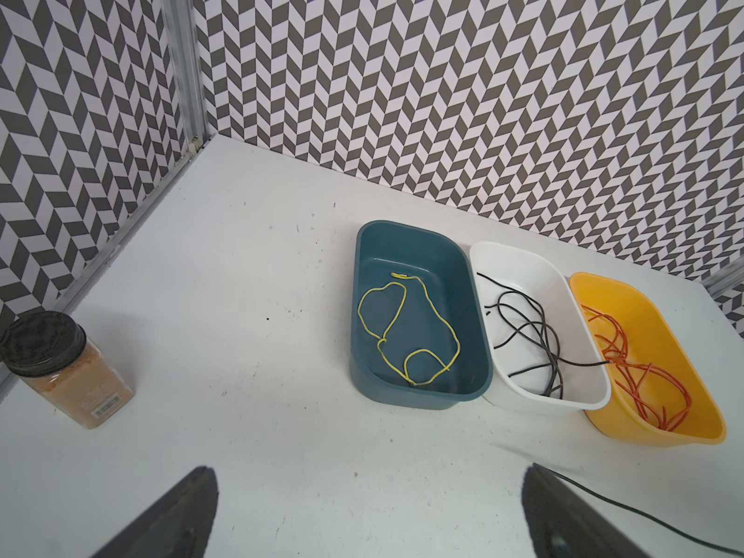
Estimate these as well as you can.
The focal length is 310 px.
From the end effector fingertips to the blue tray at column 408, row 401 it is 10 inches.
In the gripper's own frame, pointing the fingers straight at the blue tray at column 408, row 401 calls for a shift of 2 inches to the right and 6 inches down.
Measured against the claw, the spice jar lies left.
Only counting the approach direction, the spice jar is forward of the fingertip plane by 5 inches.
